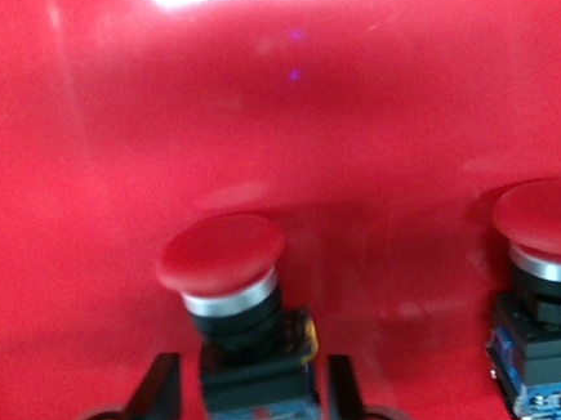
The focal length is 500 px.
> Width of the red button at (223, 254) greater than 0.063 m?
No
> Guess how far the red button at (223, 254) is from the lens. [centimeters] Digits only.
14.3
